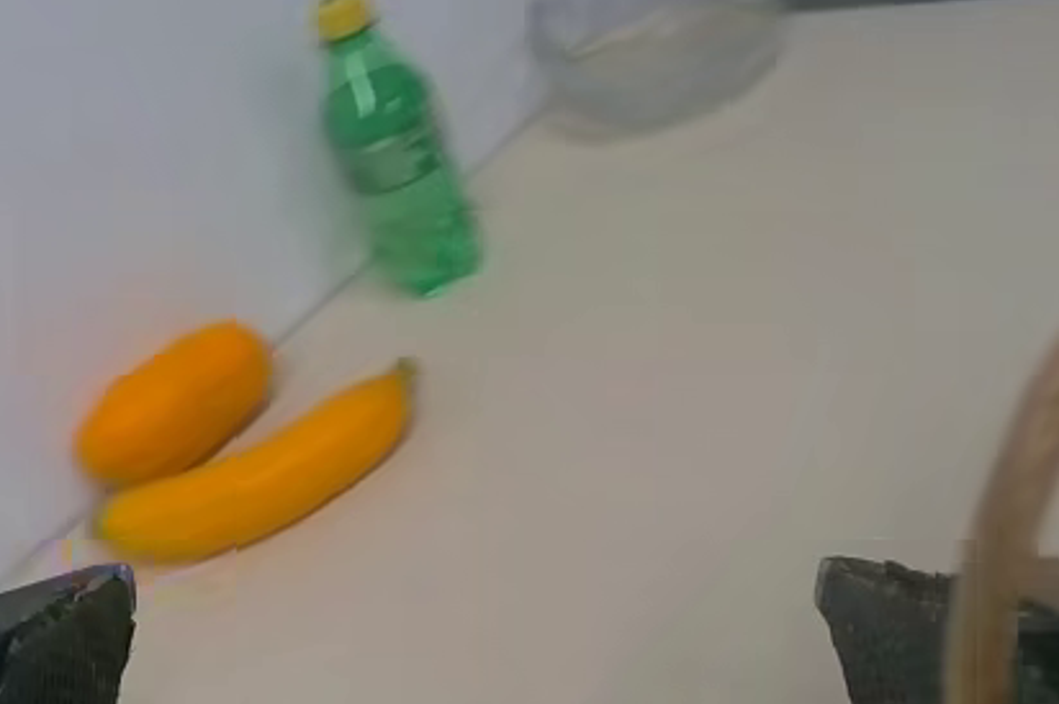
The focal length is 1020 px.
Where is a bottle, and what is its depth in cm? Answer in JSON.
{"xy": [381, 124], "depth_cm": 50.7}
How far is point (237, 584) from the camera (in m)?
0.445
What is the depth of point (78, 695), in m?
0.087
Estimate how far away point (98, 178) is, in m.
0.502
